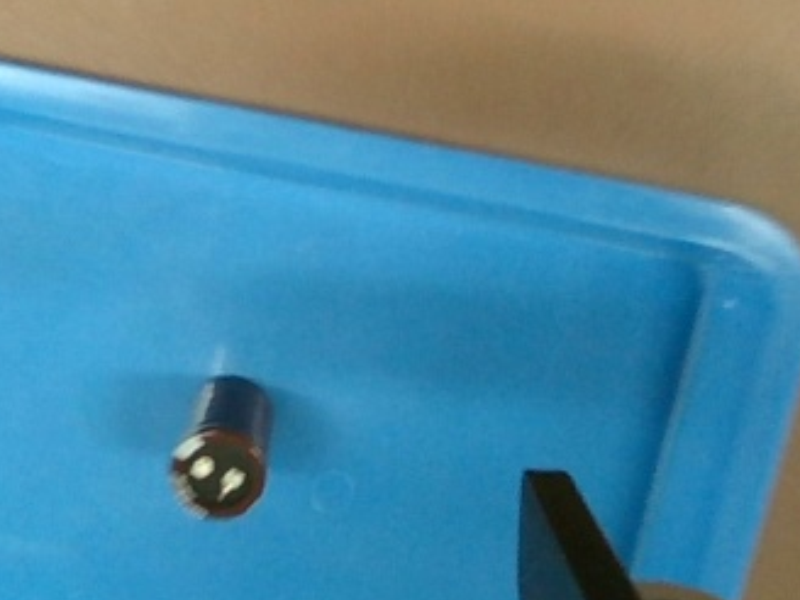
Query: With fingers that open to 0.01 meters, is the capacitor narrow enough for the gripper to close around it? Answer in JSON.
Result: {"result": false}
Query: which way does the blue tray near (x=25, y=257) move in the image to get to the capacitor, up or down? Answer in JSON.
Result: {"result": "down"}
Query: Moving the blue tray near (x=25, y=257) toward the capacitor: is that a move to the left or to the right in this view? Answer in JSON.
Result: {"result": "right"}
